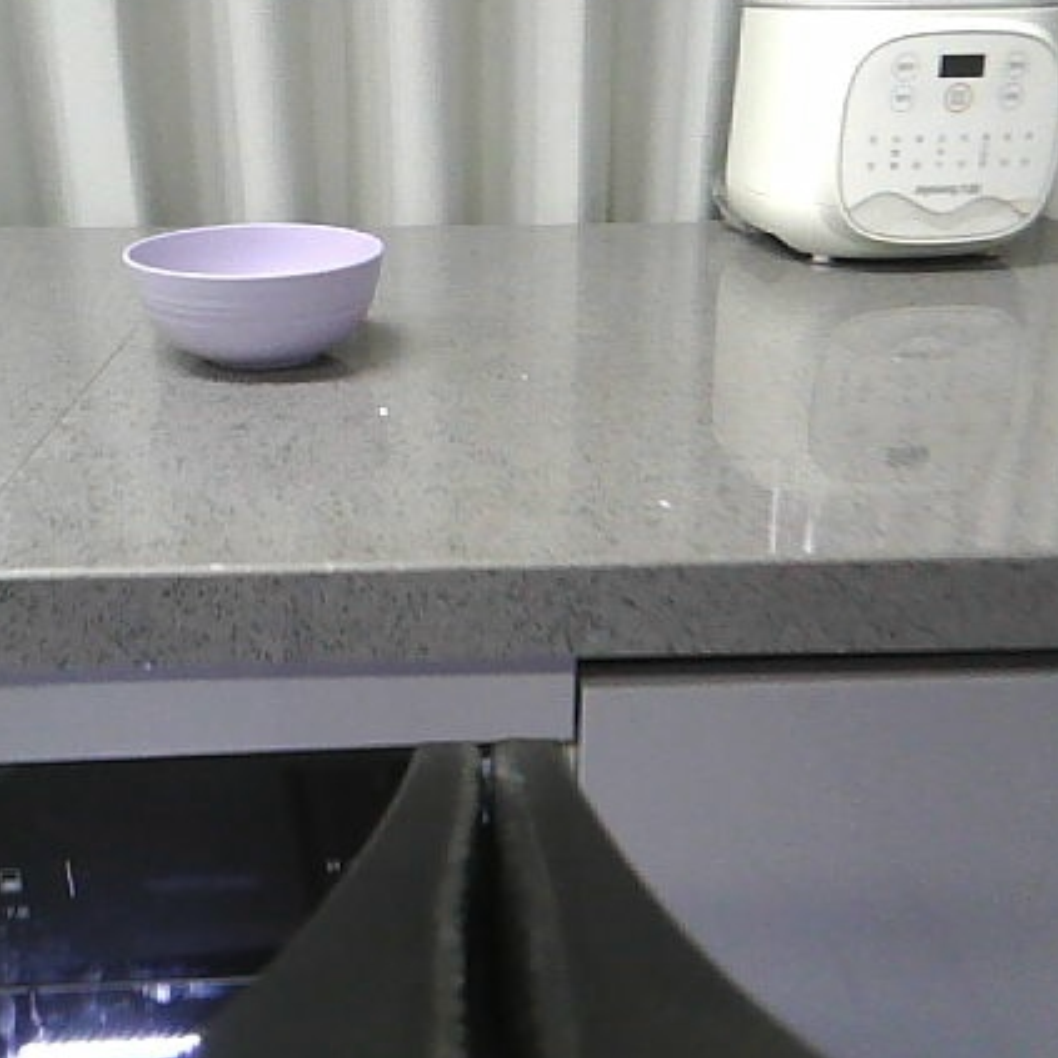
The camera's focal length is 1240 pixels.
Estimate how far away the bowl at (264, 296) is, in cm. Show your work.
True span ≈ 11.3 cm
Edges: (141, 296), (371, 296)
Span in pixels = 371 − 141 = 230 px
Distance = focal length × true span / span in pixels = 1240 × 11.3 / 230 = 60.9 cm
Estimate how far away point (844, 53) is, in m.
0.790
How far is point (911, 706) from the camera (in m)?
0.481
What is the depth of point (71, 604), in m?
0.435
